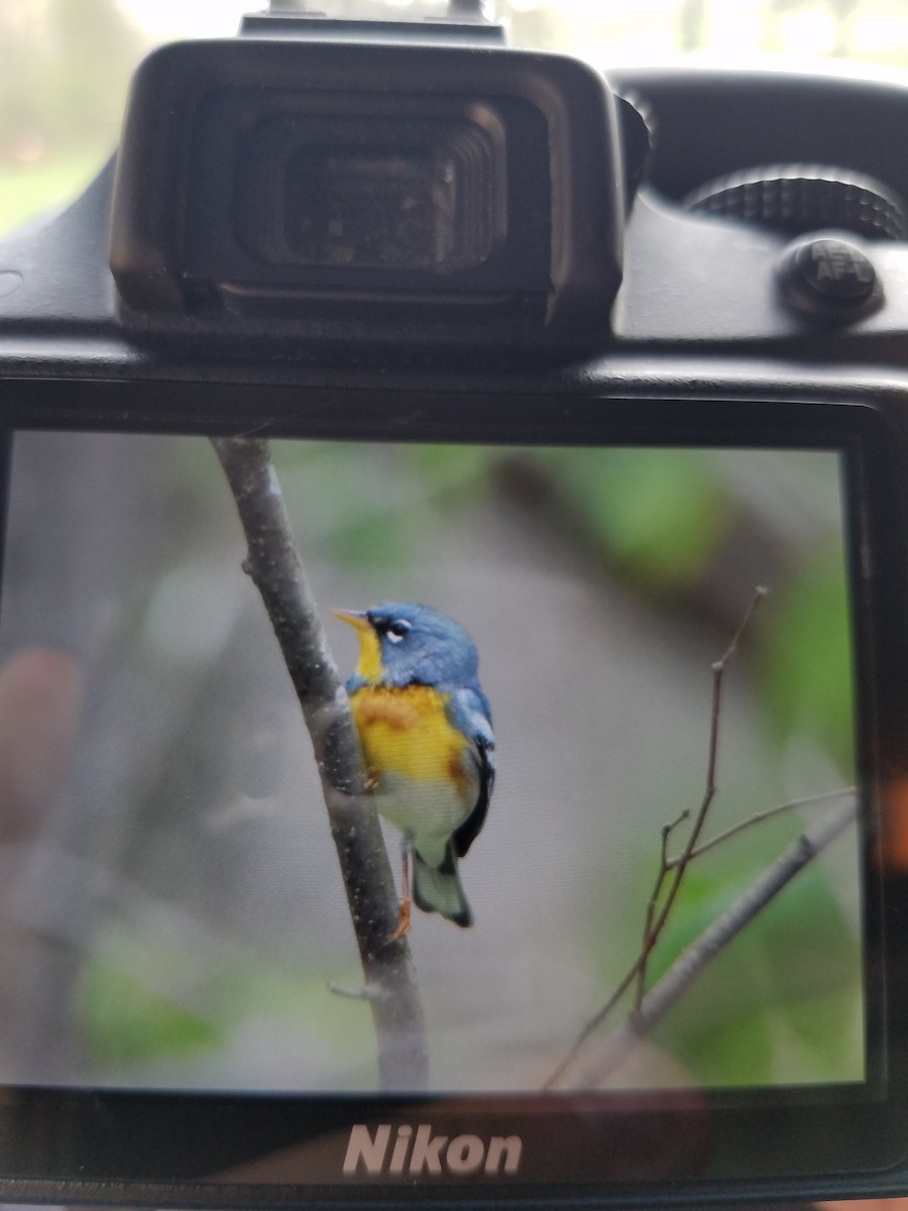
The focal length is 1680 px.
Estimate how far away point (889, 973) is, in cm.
12.0
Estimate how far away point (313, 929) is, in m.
0.120
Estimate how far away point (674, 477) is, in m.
0.123
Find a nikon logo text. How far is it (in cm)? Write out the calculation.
Location: (429, 1151)
Endpoints: (346, 1149), (520, 1156)
Span in pixels = √((520 - 346)² + (1156 - 1149)²) = 174 px
Physical span ≈ 1.2 cm
Depth = focal length · physical span / span in pixels = 1680 · 1.2 / 174 = 11.6 cm
